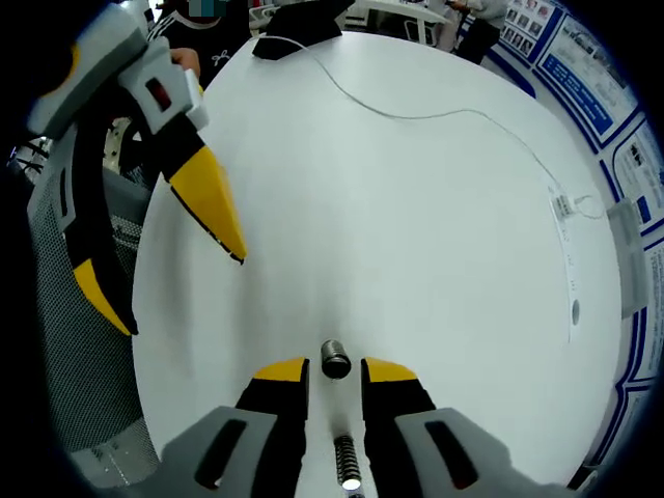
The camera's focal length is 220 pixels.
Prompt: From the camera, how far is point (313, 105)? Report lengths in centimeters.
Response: Point (313, 105) sits about 22.8 centimeters away.

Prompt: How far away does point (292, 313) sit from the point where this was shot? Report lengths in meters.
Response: Approximately 0.164 meters.

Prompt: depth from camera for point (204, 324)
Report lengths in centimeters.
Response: 15.6 centimeters.

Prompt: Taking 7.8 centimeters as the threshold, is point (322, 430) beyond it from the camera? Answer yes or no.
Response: yes

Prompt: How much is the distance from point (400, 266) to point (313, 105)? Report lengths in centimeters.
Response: Best guess: 22.0 centimeters.

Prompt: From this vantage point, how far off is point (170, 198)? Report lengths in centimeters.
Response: Point (170, 198) sits about 18.5 centimeters away.

